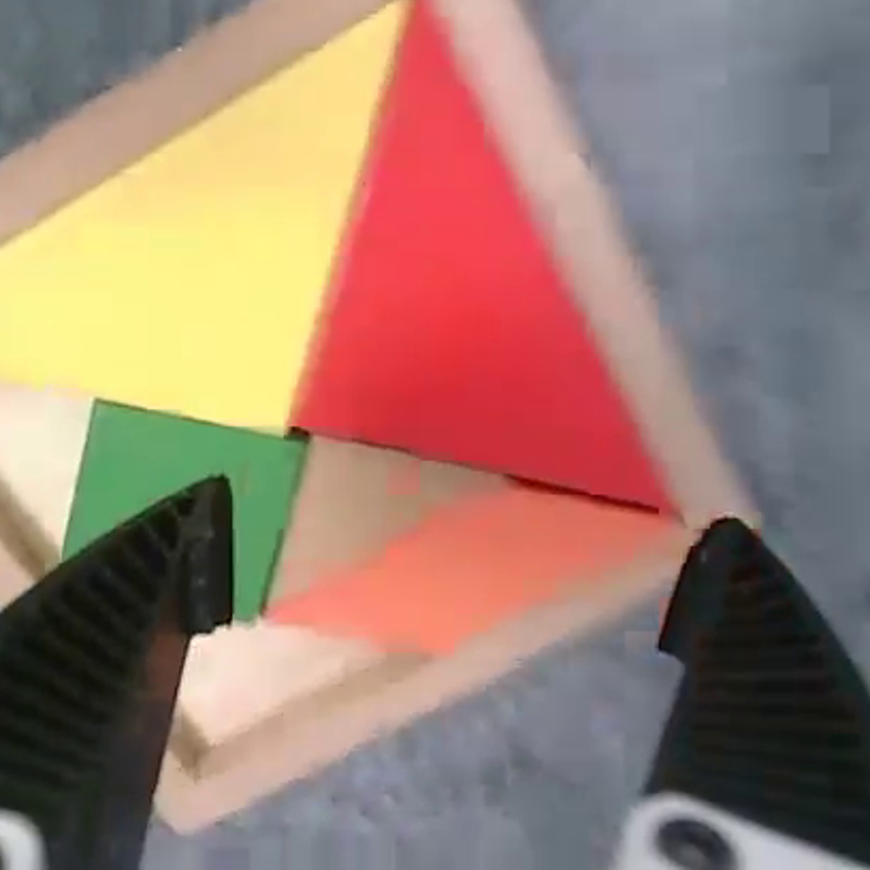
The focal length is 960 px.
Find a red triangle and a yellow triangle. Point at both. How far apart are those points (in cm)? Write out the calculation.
Red triangle: at (450, 352), depth: about 15.2 cm
Yellow triangle: at (167, 293), depth: about 14.8 cm
Gap in the image plane: about 4.5 cm
Depth gap = 15.2 - 14.8 = 0.4 cm
Straight-line distance = sqrt(gap in the image plane^2 + depth gap^2) = sqrt(4.5^2 + 0.4^2) = 4.5 cm
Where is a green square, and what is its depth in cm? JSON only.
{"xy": [143, 455], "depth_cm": 15.6}
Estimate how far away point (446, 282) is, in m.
0.148
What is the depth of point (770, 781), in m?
0.079
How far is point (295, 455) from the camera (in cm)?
15.6
